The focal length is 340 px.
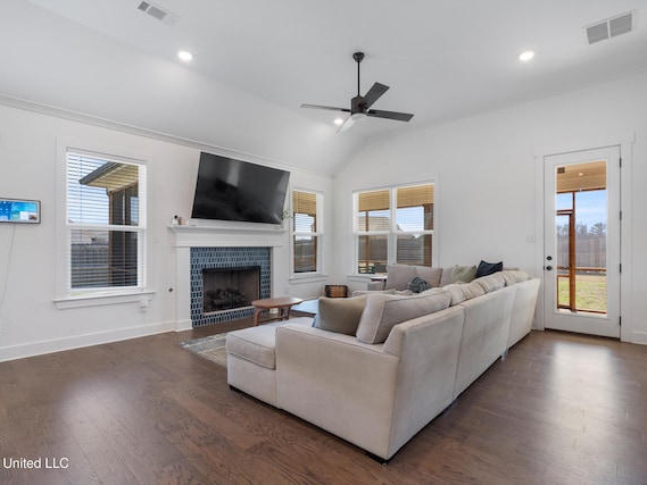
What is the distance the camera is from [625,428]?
2.15 m

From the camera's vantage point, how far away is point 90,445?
209 cm

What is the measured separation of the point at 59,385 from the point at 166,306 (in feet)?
6.09

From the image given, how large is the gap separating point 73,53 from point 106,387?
3.26 m

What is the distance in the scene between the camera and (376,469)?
1.80m

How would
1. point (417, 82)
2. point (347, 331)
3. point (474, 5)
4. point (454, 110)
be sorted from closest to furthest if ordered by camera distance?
point (347, 331) < point (474, 5) < point (417, 82) < point (454, 110)

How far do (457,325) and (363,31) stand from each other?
287 cm

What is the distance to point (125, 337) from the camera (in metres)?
4.40

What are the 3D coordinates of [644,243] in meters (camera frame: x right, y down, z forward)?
(3.83, 0.01, 3.91)

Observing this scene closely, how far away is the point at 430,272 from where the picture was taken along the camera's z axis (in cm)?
521

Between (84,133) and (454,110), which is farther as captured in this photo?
(454,110)

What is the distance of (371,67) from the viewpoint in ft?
13.0

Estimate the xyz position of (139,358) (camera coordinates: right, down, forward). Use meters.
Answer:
(-1.96, 1.24, 3.66)

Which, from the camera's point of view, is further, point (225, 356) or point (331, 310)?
point (225, 356)

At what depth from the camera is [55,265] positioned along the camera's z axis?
3931mm

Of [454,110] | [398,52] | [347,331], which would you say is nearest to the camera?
[347,331]

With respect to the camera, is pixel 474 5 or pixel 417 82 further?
pixel 417 82

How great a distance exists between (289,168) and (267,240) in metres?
1.44

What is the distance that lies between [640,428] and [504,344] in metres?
1.28

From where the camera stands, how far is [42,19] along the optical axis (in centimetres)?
314

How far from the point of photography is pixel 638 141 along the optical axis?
395cm

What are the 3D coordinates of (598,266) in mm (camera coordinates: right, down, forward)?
(3582, 311, 4271)

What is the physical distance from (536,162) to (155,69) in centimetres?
506
